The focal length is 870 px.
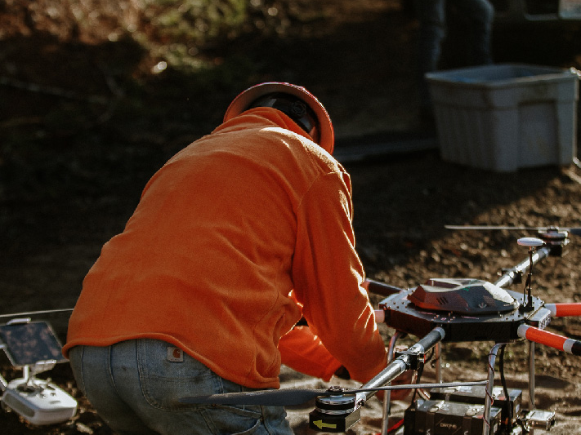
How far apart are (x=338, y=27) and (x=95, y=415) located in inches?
329

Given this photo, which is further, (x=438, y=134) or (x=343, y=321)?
(x=438, y=134)

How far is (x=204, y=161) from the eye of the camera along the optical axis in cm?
265

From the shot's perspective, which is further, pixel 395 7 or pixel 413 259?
pixel 395 7

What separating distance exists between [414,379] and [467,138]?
381cm

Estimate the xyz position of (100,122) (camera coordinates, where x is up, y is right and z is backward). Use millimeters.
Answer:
(950, -1883, -8777)

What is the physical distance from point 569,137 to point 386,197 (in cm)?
146

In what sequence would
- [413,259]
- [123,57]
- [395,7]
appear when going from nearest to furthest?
[413,259] < [123,57] < [395,7]

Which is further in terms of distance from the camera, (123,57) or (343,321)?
(123,57)

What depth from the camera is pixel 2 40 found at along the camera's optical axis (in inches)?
372

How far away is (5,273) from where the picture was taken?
604 centimetres

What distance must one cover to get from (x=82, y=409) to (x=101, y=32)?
7.24 meters

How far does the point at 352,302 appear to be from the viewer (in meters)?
2.73

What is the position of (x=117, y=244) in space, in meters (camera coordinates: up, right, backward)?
(-0.08, -0.53, -2.67)

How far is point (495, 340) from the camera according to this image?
282 centimetres

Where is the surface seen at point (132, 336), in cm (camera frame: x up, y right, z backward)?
(-34, -45, -248)

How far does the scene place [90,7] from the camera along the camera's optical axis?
35.4ft

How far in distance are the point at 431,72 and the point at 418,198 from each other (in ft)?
4.34

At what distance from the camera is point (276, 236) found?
8.75ft

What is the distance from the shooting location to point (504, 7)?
7389mm

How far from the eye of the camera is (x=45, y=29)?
392 inches

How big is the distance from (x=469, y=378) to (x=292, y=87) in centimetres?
194

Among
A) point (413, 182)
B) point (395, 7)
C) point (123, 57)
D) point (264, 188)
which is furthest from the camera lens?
point (395, 7)
